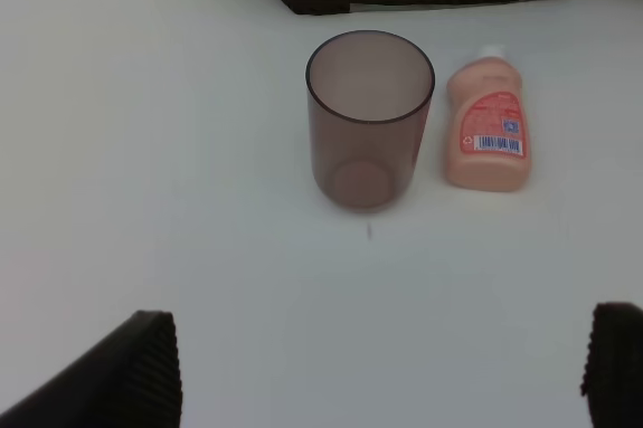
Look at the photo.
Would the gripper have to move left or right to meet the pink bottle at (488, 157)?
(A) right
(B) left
A
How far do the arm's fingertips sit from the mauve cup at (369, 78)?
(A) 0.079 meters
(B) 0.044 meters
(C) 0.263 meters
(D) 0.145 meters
C
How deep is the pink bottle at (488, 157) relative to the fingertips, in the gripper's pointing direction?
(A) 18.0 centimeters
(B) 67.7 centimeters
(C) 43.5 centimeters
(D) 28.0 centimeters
D
